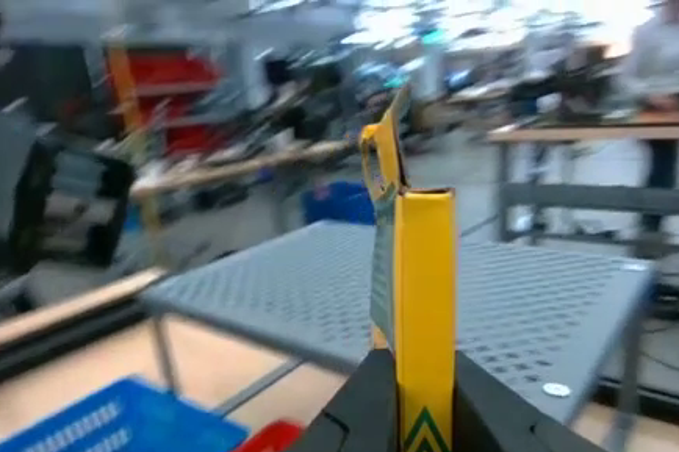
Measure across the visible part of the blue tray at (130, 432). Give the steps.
Real span ≈ 16.1 cm
Edge pixels: (20, 431), (235, 424)
Span in the image = √((235 - 20)² + (431 - 424)²) = 215 px
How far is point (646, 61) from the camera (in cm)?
240.0
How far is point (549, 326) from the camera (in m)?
0.288
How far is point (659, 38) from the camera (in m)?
2.367
